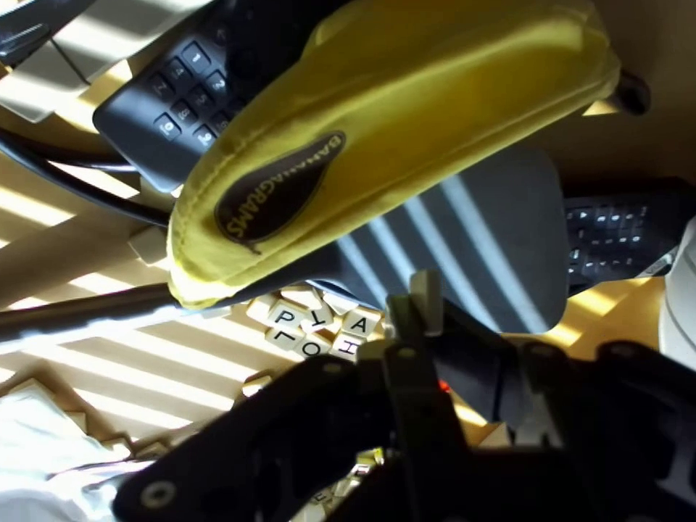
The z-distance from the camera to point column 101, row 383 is 319mm.
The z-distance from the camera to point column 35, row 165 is 231mm.
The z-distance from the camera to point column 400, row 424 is 94mm.
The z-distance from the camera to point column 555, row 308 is 247mm.
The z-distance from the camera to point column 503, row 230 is 238mm.
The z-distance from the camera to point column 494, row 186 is 230mm.
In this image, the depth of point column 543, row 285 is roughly 244mm.
